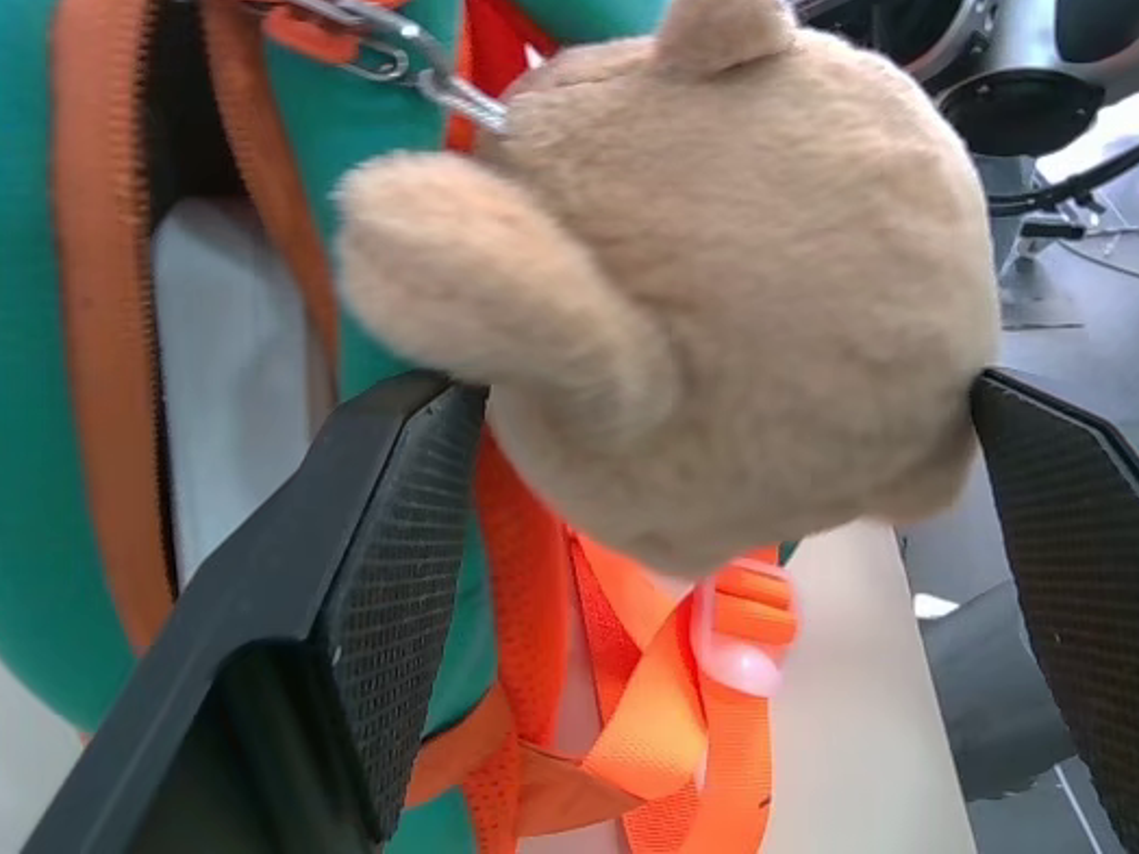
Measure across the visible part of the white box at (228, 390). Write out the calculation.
Physical size ≈ 2.0 cm
Edge pixels: (164, 395), (323, 383)
Size in the image = √((323 − 164)² + (395 − 383)²) = 159 px
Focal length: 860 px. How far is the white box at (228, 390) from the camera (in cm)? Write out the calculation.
Distance = focal length × physical size ÷ size in the image = 860 × 2.0 ÷ 159 = 10.8 cm
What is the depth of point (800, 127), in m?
0.10
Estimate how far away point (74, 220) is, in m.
0.10
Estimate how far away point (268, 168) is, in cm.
10.5
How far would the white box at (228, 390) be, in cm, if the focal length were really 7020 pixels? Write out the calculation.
Distance = focal length × physical size ÷ size in the image = 7020 × 2.0 ÷ 159 = 88.3 cm
